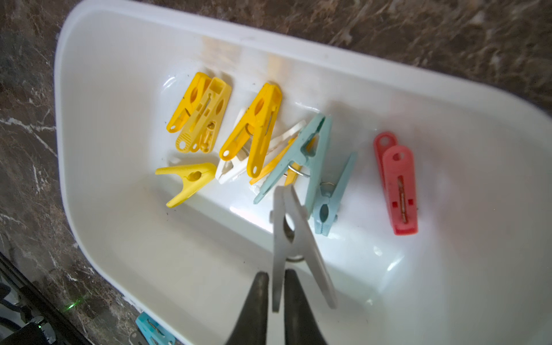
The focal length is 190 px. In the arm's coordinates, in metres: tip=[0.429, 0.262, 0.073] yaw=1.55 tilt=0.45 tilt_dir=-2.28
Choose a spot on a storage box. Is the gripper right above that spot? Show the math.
Storage box: pixel (149, 253)
Spot straight below the gripper: (276, 281)
Gap right in the image ≈ -0.118 m
Gap up in the image ≈ -0.024 m (as if seen from straight overhead; perspective puts the point's pixel above the landing spot)
Image right, in the arm's axes = (cos(yaw), sin(yaw)) = (cos(1.55), sin(1.55)) = (0.021, 1.000)
Image up, in the arm's axes = (-sin(yaw), cos(yaw)) = (-1.000, 0.021)
Move = gap right × image right + gap up × image up = -0.118 × (0.021, 1.000) + (-0.024) × (-1.000, 0.021) = (0.022, -0.119) m
Target = tip + move = (0.429, 0.262) + (0.022, -0.119) = (0.451, 0.143) m
Length of the move = √(0.022² + (-0.119)²) = 0.121 m
Lined up (within 0.02 m)? 0.121 ≥ 0.02, so no
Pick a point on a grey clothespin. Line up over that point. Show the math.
Grey clothespin: pixel (278, 245)
Spot straight below the gripper: (276, 281)
Gap right in the image ≈ 0.003 m
Gap up in the image ≈ 0.021 m
Image right, in the arm's axes = (cos(yaw), sin(yaw)) = (cos(1.55), sin(1.55)) = (0.021, 1.000)
Image up, in the arm's axes = (-sin(yaw), cos(yaw)) = (-1.000, 0.021)
Move = gap right × image right + gap up × image up = 0.003 × (0.021, 1.000) + 0.021 × (-1.000, 0.021) = (-0.021, 0.003) m
Target = tip + move = (0.429, 0.262) + (-0.021, 0.003) = (0.408, 0.265) m
Length of the move = √((-0.021)² + 0.003²) = 0.021 m
Lined up before moving (within 0.02 m)? 0.021 ≥ 0.02, so no
